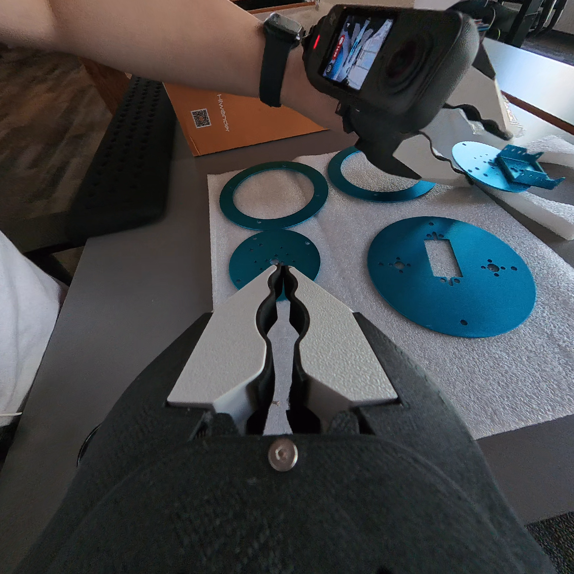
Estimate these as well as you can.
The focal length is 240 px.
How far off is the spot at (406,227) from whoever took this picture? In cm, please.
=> The z-distance from the camera to the spot at (406,227) is 22.3cm.
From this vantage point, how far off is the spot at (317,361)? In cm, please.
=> Measured from the camera, the spot at (317,361) is 7.5cm away.
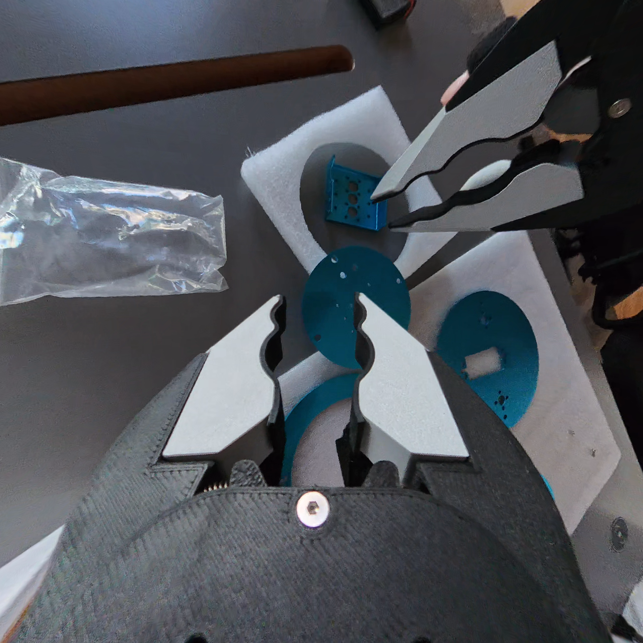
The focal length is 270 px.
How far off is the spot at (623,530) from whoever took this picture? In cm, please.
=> The z-distance from the camera to the spot at (623,530) is 29.4cm.
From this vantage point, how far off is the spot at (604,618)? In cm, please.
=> Measured from the camera, the spot at (604,618) is 27.3cm away.
